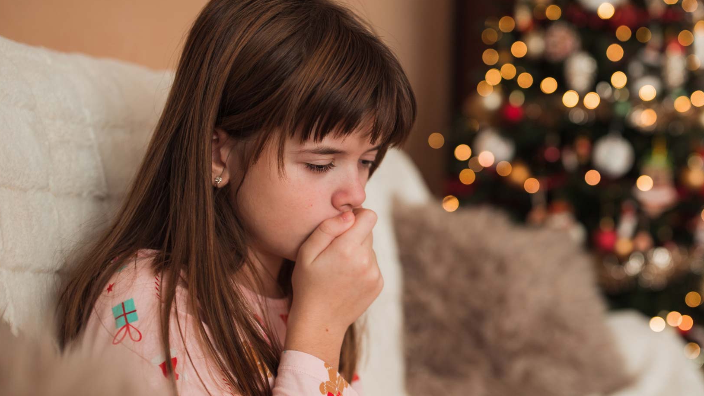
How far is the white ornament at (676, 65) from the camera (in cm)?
234.2
